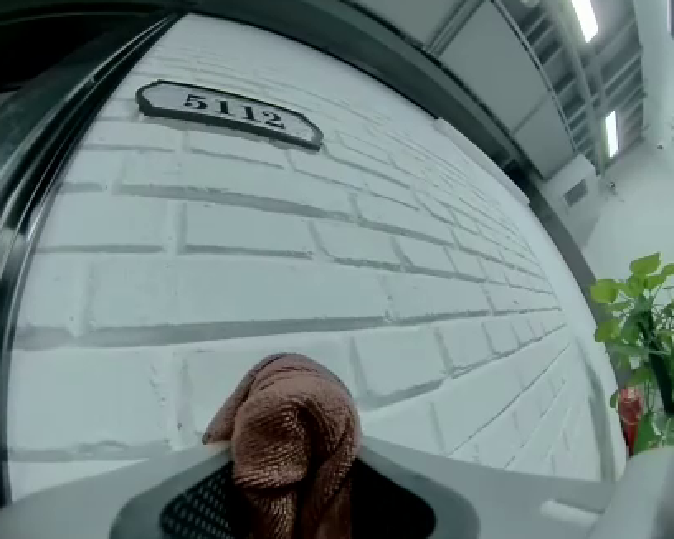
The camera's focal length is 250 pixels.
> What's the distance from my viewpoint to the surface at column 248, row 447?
That's 69 millimetres.
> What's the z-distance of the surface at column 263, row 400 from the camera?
That's 76 millimetres.
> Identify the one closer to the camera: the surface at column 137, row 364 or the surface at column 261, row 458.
That's the surface at column 261, row 458.
